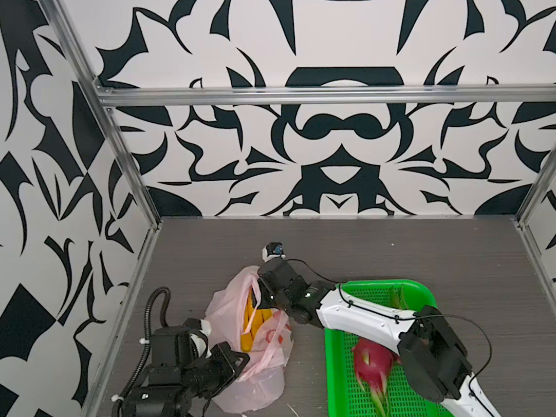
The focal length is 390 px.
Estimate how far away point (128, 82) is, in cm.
94.5
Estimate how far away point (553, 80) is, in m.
0.953
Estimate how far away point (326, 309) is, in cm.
69.1
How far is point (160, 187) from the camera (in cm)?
119.5
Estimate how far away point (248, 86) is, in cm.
95.4
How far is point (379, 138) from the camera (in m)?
1.081
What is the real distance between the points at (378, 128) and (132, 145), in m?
0.684
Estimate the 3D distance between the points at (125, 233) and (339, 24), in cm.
79.8
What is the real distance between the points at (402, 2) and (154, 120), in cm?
66.8
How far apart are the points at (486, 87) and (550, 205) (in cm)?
43.0
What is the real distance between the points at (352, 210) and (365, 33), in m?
0.529
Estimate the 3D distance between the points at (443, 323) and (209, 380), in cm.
41.1
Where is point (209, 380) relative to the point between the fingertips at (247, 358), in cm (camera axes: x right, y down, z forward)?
-4.2, 0.6, -12.5
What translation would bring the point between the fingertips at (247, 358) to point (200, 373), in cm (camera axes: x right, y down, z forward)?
-5.5, -1.0, -13.6
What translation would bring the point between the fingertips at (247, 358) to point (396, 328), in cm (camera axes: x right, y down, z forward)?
27.2, -10.0, -20.5
